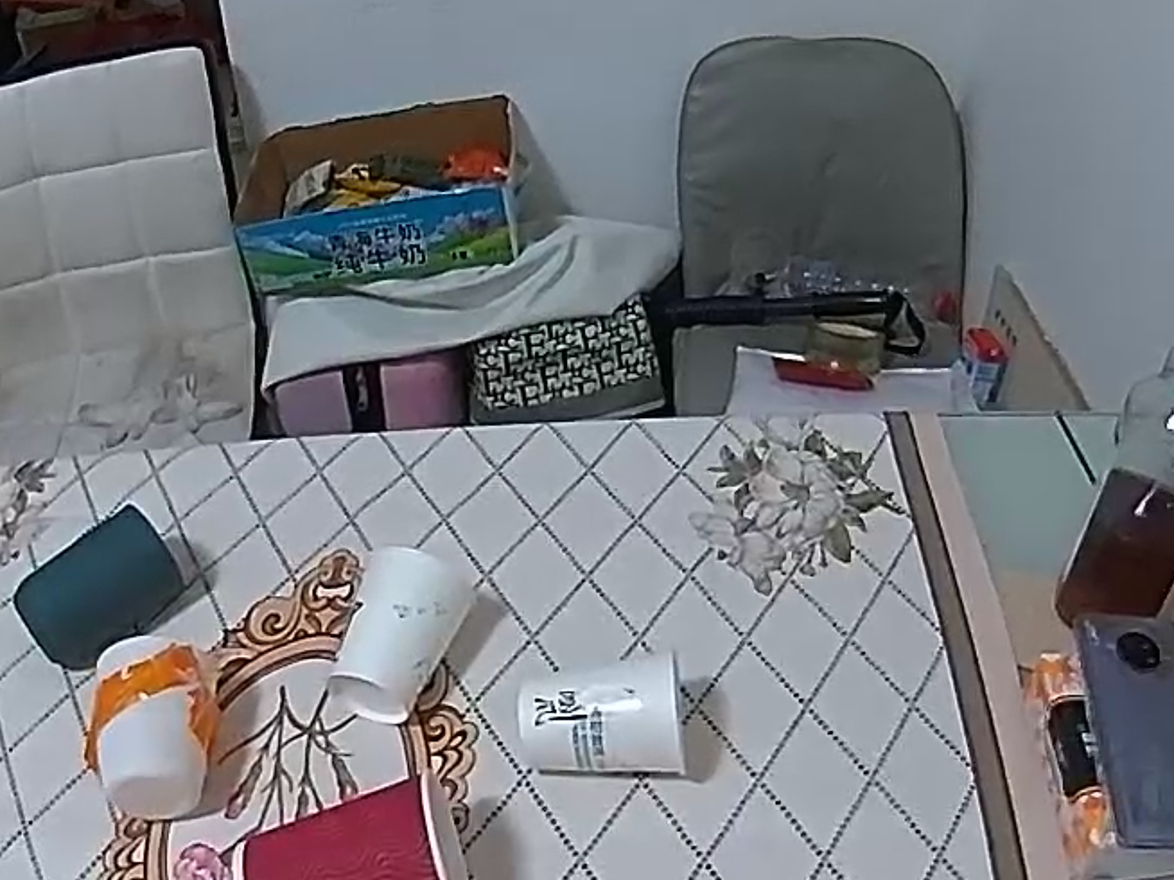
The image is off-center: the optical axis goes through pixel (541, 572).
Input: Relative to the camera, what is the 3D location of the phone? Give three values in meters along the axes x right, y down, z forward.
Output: (0.347, 0.079, 0.559)
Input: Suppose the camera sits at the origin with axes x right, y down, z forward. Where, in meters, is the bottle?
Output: (0.385, -0.061, 0.611)
